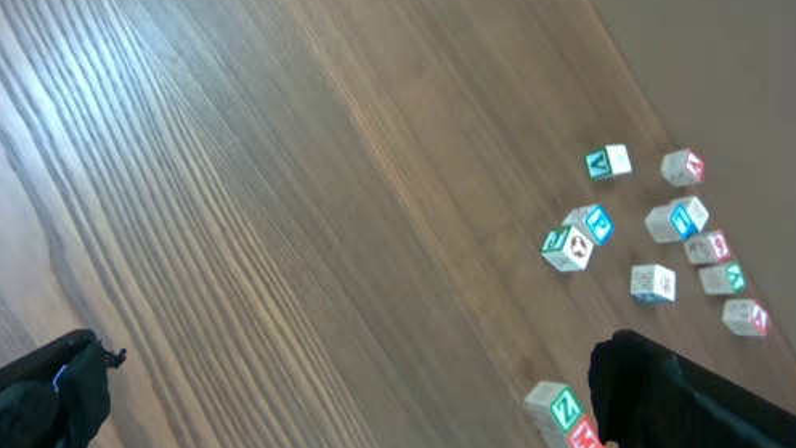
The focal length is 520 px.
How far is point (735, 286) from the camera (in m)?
0.57
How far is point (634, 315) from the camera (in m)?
0.53
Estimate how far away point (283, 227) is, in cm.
39.1
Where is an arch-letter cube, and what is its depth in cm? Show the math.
Pixel: (588, 217)
Edge pixels: (573, 209), (610, 232)
Size in the image = √((610 - 573)² + (232 - 209)²) = 44 px
True size ≈ 4.0 cm
Depth = focal length × true size / size in the image = 520 × 4.0 / 44 = 47.3 cm
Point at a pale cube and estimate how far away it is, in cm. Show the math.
Pixel: (567, 249)
Edge pixels: (548, 237), (587, 261)
Size in the image = √((587 - 548)² + (261 - 237)²) = 46 px
True size ≈ 4.1 cm
Depth = focal length × true size / size in the image = 520 × 4.1 / 46 = 46.3 cm
